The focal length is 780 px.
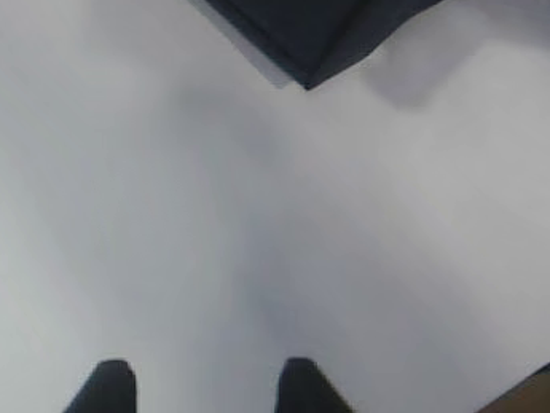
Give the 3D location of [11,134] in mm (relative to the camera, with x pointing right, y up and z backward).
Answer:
(-106, 29, -309)

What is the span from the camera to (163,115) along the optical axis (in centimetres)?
32.8

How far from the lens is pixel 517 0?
0.393 metres

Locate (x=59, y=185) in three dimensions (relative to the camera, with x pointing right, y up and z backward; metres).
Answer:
(-0.086, 0.008, -0.305)

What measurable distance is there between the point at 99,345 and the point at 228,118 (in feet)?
0.364

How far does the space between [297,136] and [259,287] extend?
7.1cm

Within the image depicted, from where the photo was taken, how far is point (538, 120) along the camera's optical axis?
0.367 meters

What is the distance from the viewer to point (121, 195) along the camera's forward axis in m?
0.310

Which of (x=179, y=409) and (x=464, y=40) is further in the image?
(x=464, y=40)

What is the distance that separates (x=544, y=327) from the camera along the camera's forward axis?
0.328 meters

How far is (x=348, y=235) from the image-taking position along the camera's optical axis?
12.77 inches

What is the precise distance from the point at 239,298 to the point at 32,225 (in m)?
0.085

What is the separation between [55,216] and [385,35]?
14.9 centimetres

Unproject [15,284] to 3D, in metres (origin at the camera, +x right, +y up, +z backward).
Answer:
(-0.097, -0.029, -0.286)

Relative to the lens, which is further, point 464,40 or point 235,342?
point 464,40

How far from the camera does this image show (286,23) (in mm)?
314

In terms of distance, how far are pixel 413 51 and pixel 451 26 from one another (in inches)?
1.00

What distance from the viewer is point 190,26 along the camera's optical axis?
34.8cm

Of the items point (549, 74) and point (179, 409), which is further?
point (549, 74)

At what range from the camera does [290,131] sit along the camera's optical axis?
33.8 centimetres
